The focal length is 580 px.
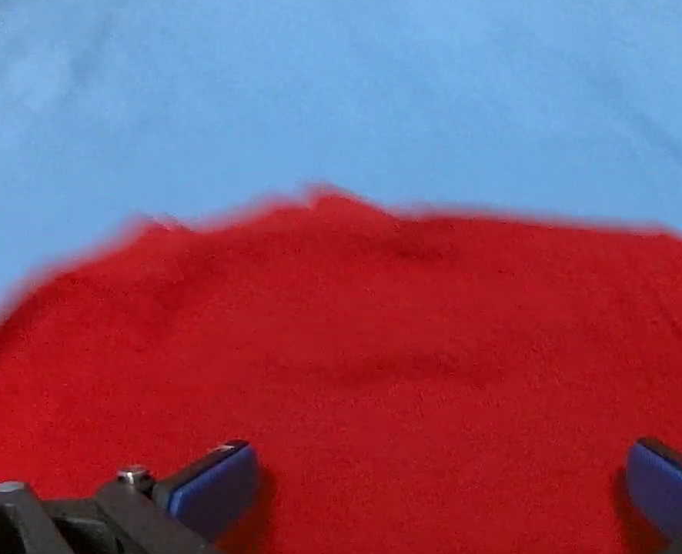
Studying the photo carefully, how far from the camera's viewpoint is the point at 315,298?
19.6 centimetres

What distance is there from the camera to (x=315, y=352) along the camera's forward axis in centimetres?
18.0

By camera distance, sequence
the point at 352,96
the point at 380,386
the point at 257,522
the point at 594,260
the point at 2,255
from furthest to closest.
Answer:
1. the point at 352,96
2. the point at 2,255
3. the point at 594,260
4. the point at 380,386
5. the point at 257,522

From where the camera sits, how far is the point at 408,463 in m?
0.149

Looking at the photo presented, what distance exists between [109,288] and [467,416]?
143mm

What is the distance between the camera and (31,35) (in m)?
0.506

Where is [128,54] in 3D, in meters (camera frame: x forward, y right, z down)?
(0.406, -0.171, -0.173)

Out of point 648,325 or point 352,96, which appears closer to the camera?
point 648,325

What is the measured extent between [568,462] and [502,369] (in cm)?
3.6

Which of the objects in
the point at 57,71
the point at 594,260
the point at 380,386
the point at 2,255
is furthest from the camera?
the point at 57,71

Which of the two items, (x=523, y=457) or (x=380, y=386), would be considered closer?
(x=523, y=457)

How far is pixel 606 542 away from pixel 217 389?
0.121 metres

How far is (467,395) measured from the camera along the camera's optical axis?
162 mm

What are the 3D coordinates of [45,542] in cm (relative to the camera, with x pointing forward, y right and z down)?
(7.5, -4.9, 4.0)

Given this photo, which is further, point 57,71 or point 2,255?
point 57,71

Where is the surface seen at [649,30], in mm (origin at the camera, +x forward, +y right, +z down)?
(346, 214, -185)

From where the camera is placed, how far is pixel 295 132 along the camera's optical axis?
28.5 centimetres

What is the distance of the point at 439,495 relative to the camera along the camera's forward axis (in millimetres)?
142

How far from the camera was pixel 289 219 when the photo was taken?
0.742 ft

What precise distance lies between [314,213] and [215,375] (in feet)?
0.261

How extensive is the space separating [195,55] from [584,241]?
305 mm

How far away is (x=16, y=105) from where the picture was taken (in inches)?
14.86

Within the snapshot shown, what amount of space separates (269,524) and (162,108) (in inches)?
10.37
